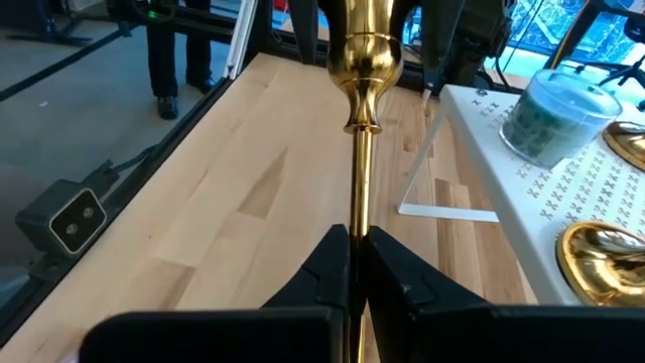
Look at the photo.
Prompt: quick check: the spot at (x=271, y=37) or the spot at (x=569, y=206) closer to cam?
Response: spot at (x=569, y=206)

Prompt: Compute the depth of the spot at (x=227, y=228) in camera coordinates. (in cm) Roughly is fine.
Response: 32

Prompt: Need to know the nearer one: the spot at (x=131, y=113) or the spot at (x=522, y=52).
Response: spot at (x=131, y=113)

Prompt: From where this photo was taken, how far away is the spot at (x=569, y=82) in cm? Roughly is fine.
Response: 21

Prompt: Estimate how far the spot at (x=227, y=228) lies from the spot at (x=522, y=52) in the physical scene. (in cm) Roughly is fine.
Response: 362

Prompt: Can you estimate how far the spot at (x=569, y=82) is from the spot at (x=598, y=206) in cm? Roughly is fine.
Response: 8

Prompt: Distance, the spot at (x=271, y=37) to the spot at (x=569, y=206) in cm? Roughly is fine.
Response: 54

